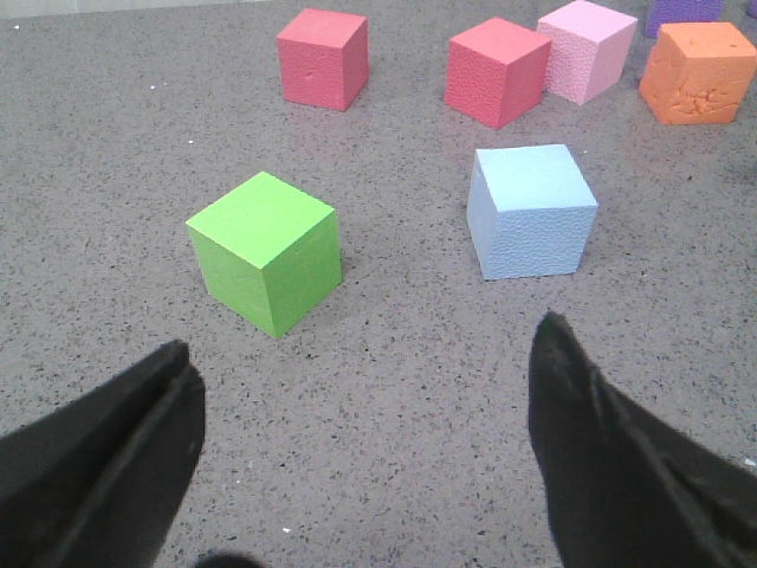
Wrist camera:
Before I do anything, I need to know how wide the lime-green foam cube seen at <266, 239> is.
[a] 3.5 inches [b] 5.4 inches
Answer: a
What's nearer the camera in this picture, the orange foam cube seen at <703, 62> or the lime-green foam cube seen at <266, 239>?
[a] the lime-green foam cube [b] the orange foam cube
Answer: a
Quick check: how far is the orange foam cube seen at <703, 62> from the lime-green foam cube seen at <266, 239>?
[a] 29.2 inches [b] 41.5 inches [c] 20.6 inches [d] 14.5 inches
Answer: d
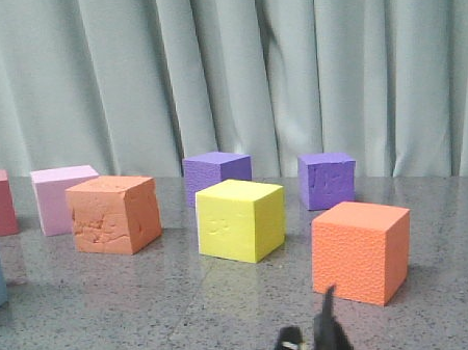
What's nearer the camera in this picture, the orange foam cube seen at <360, 238> or the lime-green foam cube seen at <239, 212>?
[a] the lime-green foam cube [b] the orange foam cube
Answer: b
Quick check: how far is the lime-green foam cube seen at <239, 212> from the orange foam cube seen at <360, 238>?
[a] 10.3 inches [b] 3.5 inches [c] 7.2 inches [d] 5.1 inches
Answer: d
